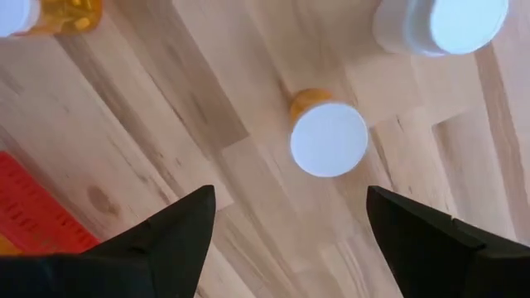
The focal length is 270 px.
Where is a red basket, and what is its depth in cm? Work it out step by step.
Pixel: (41, 228)
Opposite edges: (8, 239), (50, 196)
Size in the image = √((50 − 8)² + (239 − 196)²) = 60 px
True size ≈ 4.9 cm
Distance = focal length × true size ÷ size in the image = 270 × 4.9 ÷ 60 = 22.1 cm
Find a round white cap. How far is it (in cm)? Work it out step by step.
Pixel: (466, 20)
Opposite edges: (430, 27), (501, 27)
Size in the image = 501 − 430 = 71 px
True size ≈ 3.4 cm
Distance = focal length × true size ÷ size in the image = 270 × 3.4 ÷ 71 = 12.9 cm
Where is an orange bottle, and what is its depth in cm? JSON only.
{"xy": [30, 16], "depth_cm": 13.0}
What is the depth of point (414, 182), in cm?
24.1
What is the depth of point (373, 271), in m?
0.284
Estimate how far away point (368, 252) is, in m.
0.273
